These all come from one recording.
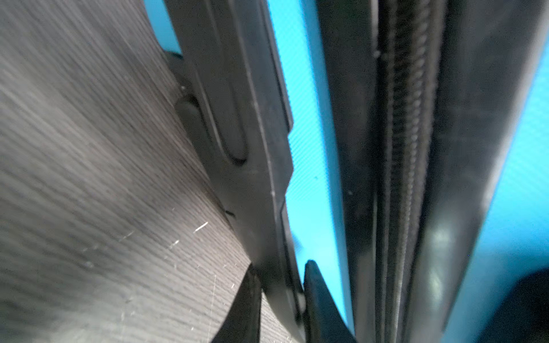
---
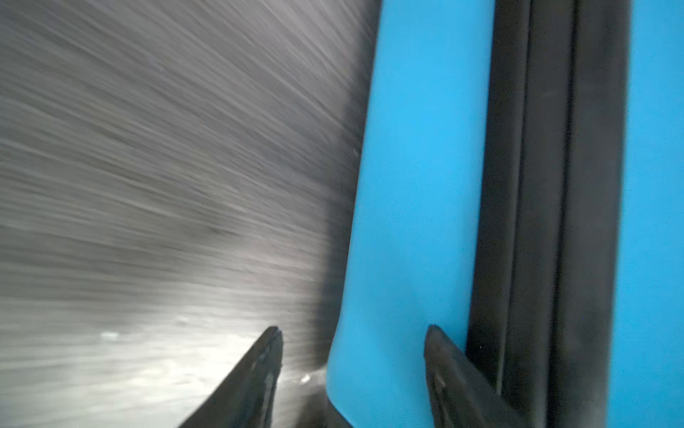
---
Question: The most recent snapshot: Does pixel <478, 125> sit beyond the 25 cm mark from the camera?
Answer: no

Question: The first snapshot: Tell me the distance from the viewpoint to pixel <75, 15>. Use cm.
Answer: 7.3 cm

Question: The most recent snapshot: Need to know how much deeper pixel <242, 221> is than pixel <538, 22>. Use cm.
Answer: 3.4 cm

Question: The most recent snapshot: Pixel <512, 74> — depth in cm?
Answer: 9.8 cm

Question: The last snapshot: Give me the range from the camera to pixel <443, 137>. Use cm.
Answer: 10.9 cm

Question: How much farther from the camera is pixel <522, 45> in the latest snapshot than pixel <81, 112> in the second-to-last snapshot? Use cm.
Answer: 2.1 cm

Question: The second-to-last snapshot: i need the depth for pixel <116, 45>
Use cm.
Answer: 8.4 cm

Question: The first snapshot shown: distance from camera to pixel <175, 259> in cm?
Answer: 11.3 cm

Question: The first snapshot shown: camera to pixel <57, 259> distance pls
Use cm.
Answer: 7.4 cm

